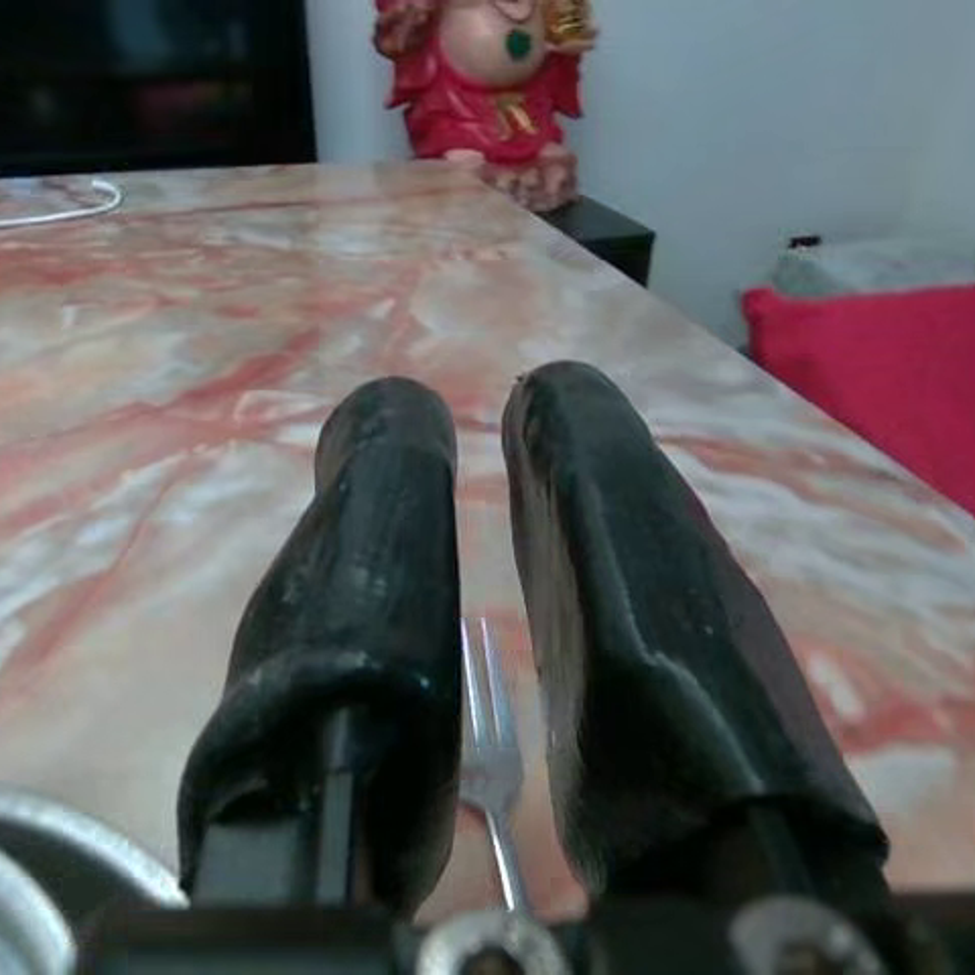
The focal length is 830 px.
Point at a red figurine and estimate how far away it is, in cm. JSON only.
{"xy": [484, 84], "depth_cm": 117.9}
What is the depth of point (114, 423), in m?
0.36
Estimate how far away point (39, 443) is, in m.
0.35
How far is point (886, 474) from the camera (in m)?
0.36
